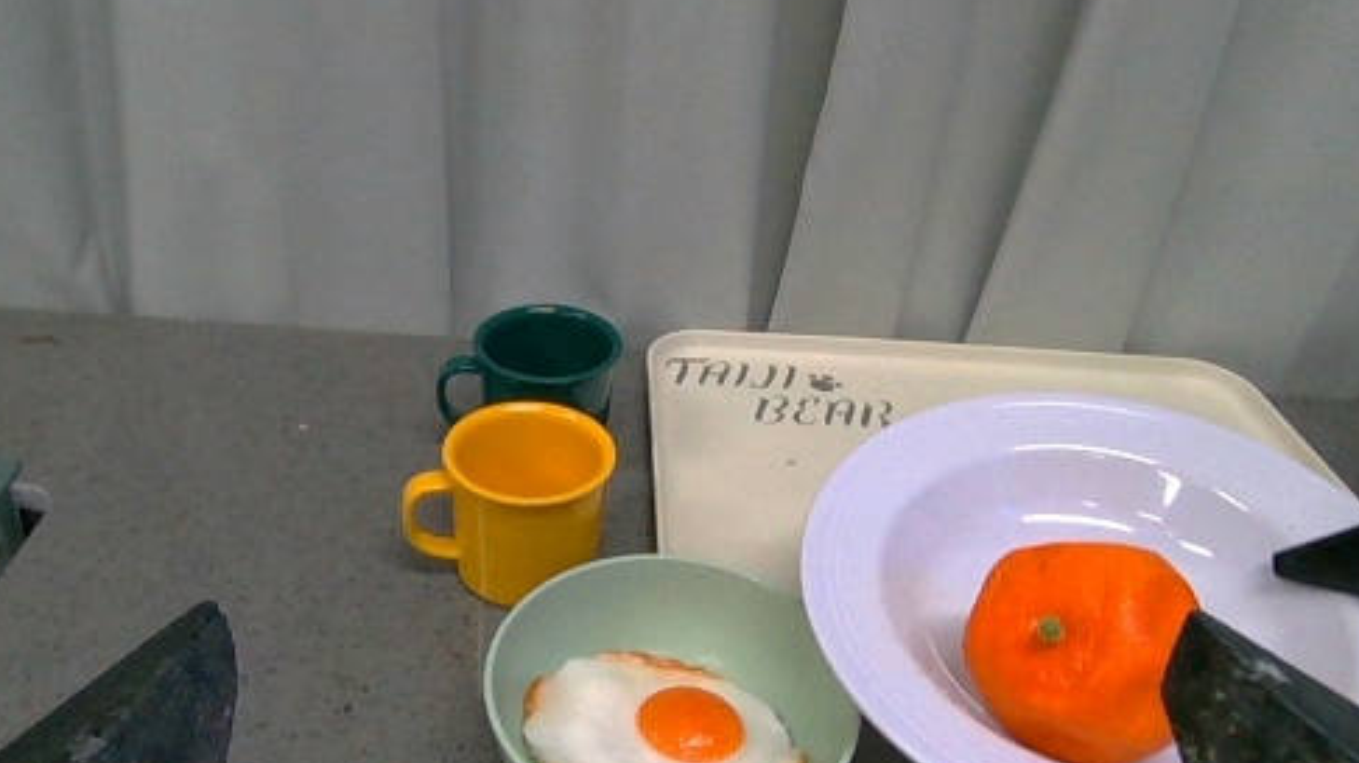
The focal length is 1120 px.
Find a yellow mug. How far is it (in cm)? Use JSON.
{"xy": [524, 473], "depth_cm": 53.0}
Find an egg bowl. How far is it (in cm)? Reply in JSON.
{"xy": [697, 613], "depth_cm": 46.0}
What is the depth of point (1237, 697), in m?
0.089
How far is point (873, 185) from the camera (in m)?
0.652
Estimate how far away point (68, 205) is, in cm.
69.7
